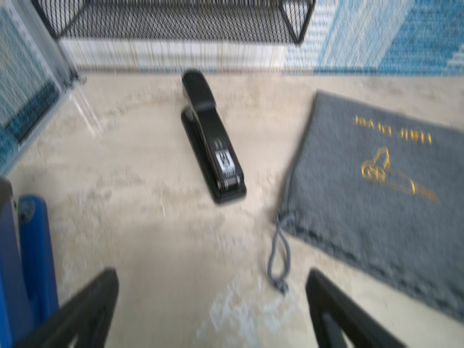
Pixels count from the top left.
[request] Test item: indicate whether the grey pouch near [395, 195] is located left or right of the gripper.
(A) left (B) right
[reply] B
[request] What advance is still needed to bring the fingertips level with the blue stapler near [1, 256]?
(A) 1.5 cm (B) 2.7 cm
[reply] B
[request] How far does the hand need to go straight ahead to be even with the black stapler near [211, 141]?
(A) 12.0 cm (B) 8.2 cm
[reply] A
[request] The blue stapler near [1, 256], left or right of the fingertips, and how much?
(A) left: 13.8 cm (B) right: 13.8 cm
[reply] A
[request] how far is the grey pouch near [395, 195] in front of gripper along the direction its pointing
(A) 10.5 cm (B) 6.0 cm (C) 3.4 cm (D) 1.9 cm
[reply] A
